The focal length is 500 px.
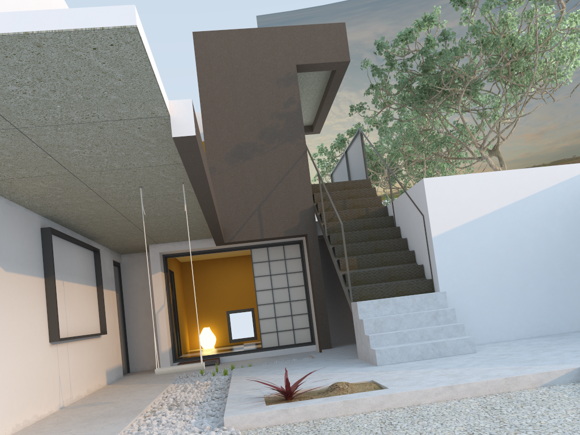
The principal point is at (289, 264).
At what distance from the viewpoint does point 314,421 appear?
375cm

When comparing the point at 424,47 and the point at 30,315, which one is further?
the point at 424,47

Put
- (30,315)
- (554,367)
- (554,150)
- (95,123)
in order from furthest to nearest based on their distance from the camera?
1. (554,150)
2. (30,315)
3. (554,367)
4. (95,123)

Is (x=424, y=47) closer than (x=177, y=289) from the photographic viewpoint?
Yes

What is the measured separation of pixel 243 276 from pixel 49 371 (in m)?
6.70

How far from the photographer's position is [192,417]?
4.30 meters

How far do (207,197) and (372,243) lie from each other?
3.09 metres

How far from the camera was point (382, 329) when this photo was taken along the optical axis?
6004 millimetres

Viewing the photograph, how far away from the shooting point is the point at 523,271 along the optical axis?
6.62 m

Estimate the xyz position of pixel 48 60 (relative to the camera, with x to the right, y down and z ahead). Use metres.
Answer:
(-1.21, -1.03, 2.52)

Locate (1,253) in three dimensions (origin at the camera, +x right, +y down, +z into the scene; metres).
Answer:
(-2.66, -0.10, 4.61)

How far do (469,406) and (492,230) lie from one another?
3.63m

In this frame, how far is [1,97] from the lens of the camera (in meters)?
2.83

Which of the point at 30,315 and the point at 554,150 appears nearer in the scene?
the point at 30,315

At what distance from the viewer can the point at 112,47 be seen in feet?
8.08

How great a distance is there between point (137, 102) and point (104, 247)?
5.60 meters

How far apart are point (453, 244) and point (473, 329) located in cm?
114

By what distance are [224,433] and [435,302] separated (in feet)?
11.9

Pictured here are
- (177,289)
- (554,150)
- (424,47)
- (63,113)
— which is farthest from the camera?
(554,150)

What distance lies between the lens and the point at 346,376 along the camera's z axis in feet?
16.6

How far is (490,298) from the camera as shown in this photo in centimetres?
654

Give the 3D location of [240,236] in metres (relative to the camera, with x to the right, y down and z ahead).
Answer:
(-0.84, -0.48, 8.47)

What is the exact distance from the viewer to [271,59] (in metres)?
8.83
